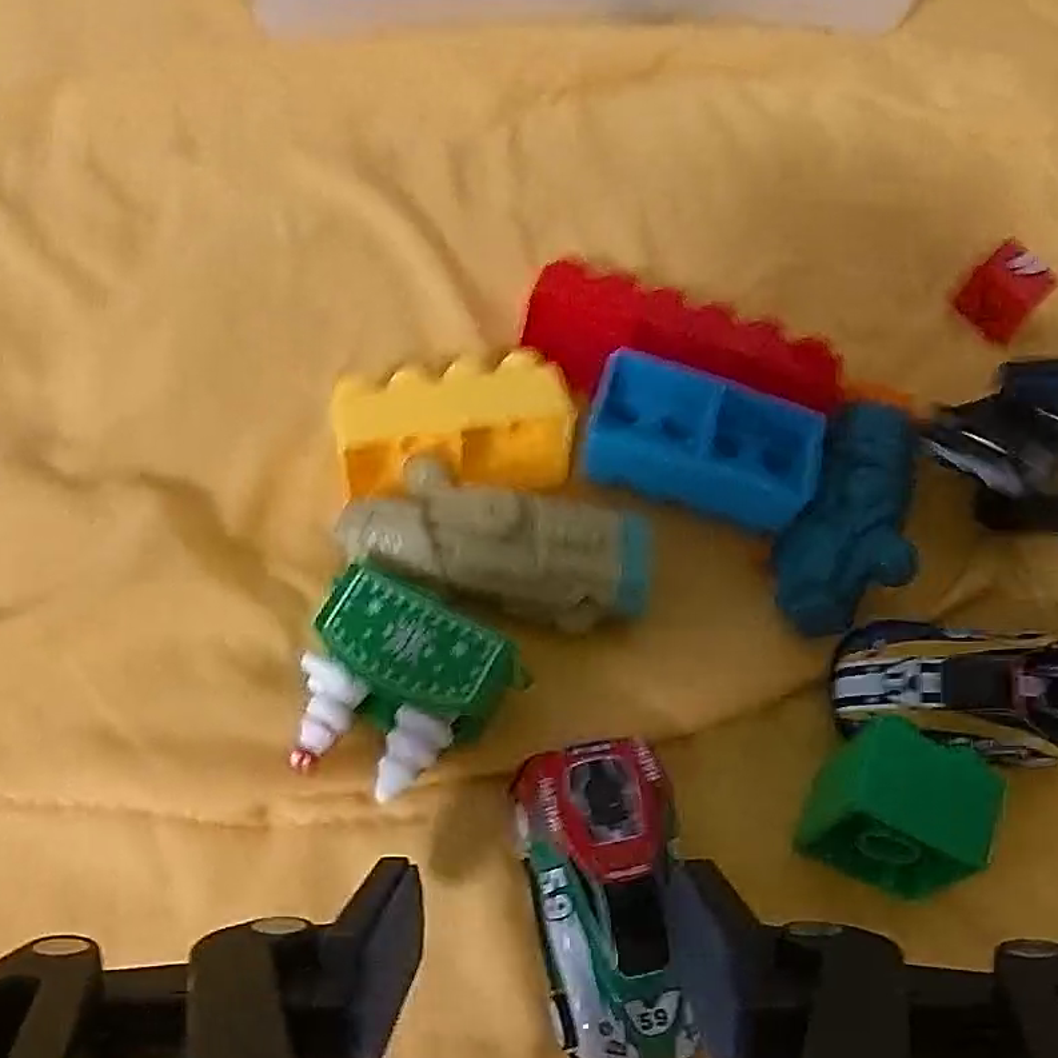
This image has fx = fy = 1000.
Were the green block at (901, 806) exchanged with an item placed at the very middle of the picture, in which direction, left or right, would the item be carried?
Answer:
right
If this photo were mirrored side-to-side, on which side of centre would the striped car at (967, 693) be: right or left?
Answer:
left
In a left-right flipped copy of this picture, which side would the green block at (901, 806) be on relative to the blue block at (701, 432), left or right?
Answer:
left
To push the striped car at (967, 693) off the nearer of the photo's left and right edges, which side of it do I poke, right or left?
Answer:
left
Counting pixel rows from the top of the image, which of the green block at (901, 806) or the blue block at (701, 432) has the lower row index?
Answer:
the blue block
